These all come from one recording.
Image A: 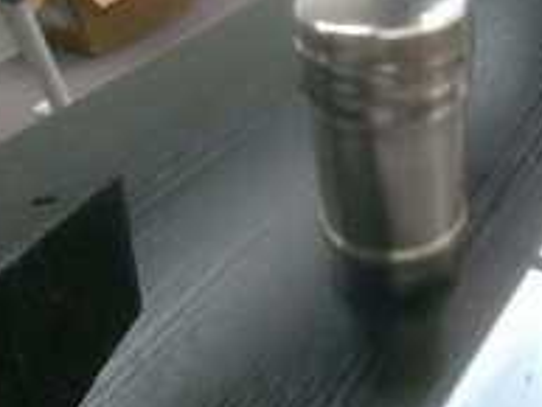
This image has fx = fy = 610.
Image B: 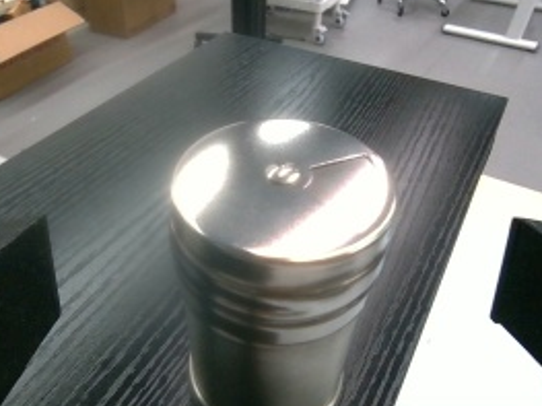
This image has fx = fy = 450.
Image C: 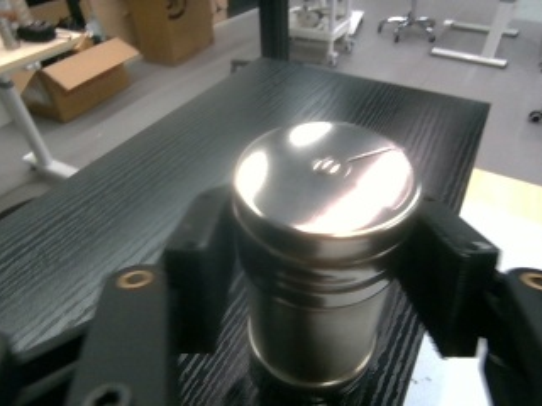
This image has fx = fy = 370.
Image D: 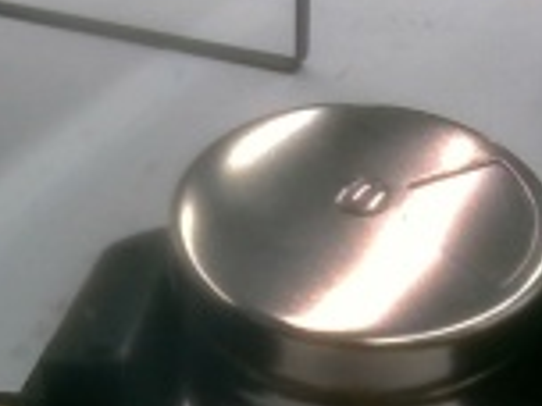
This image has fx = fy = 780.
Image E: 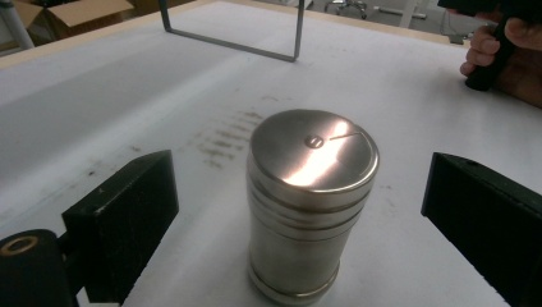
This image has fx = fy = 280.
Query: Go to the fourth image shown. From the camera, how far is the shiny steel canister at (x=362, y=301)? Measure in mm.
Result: It's roughly 60 mm from the lens.
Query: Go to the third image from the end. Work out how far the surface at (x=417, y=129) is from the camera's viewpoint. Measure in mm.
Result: Around 237 mm.
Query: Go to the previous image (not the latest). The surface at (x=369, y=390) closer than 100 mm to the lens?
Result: yes
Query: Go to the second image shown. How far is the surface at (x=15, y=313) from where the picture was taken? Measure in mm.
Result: Looks like 72 mm.
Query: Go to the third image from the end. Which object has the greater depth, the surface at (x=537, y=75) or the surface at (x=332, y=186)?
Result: The surface at (x=537, y=75) is further away.
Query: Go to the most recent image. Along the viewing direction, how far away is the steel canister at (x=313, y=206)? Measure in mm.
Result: It's 75 mm away.
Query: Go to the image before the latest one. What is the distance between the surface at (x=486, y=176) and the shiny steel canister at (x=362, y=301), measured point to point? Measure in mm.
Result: Straight line: 21 mm.
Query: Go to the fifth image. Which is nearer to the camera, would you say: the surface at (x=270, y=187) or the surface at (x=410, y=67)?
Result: The surface at (x=270, y=187), I think.
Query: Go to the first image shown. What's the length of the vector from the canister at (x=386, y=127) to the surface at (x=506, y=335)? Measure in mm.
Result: Roughly 315 mm in a straight line.
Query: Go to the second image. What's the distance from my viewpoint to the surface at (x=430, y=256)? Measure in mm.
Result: That's 175 mm.
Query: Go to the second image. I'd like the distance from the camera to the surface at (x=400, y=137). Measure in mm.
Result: Around 238 mm.
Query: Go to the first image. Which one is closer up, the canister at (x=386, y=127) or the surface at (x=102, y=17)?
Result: That's the canister at (x=386, y=127).
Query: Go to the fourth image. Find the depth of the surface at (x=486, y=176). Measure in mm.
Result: About 73 mm from the camera.
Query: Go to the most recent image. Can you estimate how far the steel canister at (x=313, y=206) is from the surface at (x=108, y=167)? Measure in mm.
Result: 161 mm or so.
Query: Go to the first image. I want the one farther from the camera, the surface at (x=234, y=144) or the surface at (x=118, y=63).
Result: The surface at (x=118, y=63), it's more distant.
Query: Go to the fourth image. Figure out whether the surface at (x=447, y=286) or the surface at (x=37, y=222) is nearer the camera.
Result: The surface at (x=447, y=286), it seems.
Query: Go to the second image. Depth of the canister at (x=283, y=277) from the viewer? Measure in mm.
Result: Close to 68 mm.
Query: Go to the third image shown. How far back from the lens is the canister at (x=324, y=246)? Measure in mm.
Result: Estimated at 58 mm.
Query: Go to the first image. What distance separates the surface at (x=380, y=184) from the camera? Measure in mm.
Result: Maybe 141 mm.
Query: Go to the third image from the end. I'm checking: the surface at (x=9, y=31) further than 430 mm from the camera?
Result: yes
